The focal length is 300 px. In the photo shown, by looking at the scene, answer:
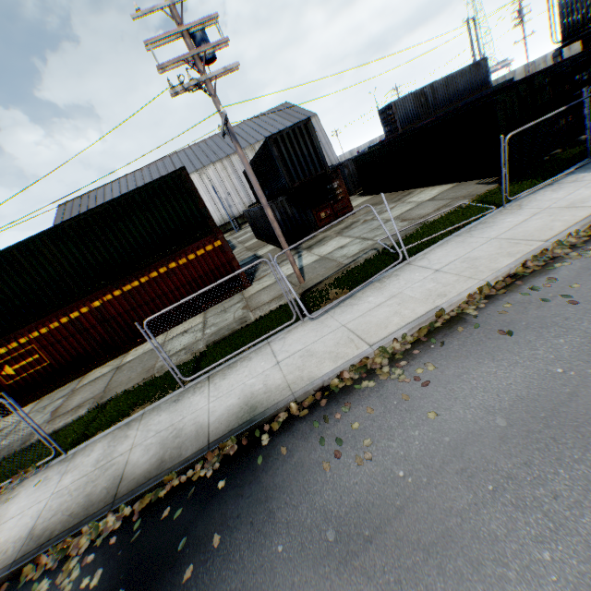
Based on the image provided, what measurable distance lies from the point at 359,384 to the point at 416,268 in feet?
14.4

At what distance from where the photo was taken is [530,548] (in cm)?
276

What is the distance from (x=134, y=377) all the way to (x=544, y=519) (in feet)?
36.8

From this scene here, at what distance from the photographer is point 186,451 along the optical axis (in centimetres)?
578

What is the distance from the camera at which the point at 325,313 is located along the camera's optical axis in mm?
8430

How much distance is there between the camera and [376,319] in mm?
6977

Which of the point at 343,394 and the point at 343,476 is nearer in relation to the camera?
the point at 343,476

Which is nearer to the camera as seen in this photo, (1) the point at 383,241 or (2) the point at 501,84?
(1) the point at 383,241

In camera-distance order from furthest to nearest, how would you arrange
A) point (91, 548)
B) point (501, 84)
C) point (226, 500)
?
1. point (501, 84)
2. point (91, 548)
3. point (226, 500)

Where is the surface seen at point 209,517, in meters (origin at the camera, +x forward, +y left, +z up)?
(4.51, 1.32, -3.39)

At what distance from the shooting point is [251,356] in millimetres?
8055

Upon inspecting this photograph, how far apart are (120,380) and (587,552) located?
12.2 metres

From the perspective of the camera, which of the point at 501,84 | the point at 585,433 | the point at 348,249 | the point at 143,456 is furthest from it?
the point at 501,84

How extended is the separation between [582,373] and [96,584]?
7.52 m

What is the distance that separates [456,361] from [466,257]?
12.5ft

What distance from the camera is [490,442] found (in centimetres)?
372

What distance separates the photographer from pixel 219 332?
10.8 metres

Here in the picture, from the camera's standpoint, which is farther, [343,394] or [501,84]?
[501,84]

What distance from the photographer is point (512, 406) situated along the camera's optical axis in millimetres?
3998

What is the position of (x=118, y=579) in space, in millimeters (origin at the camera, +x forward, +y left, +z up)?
(4266, 2553, -4099)

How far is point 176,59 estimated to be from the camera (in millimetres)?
8750

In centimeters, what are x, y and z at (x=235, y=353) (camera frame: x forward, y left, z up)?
(828, 167, -162)

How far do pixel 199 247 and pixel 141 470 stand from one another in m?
9.66
